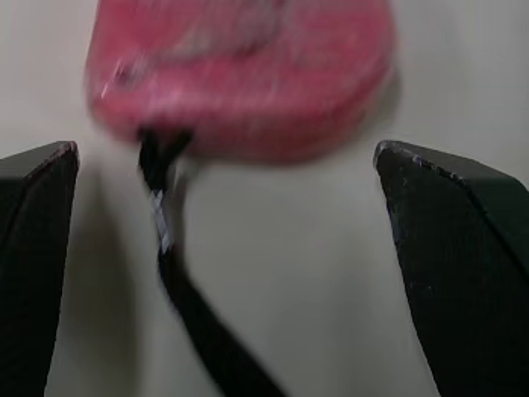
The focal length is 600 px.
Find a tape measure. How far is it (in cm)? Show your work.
Location: (244, 26)
Opposite edges: (95, 14), (392, 55)
Size in the image = √((392 − 95)² + (55 − 14)²) = 300 px
True size ≈ 5.9 cm
Distance = focal length × true size ÷ size in the image = 600 × 5.9 ÷ 300 = 11.8 cm
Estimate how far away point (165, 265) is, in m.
0.099
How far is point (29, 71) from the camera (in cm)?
12.4
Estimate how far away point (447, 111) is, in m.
0.124
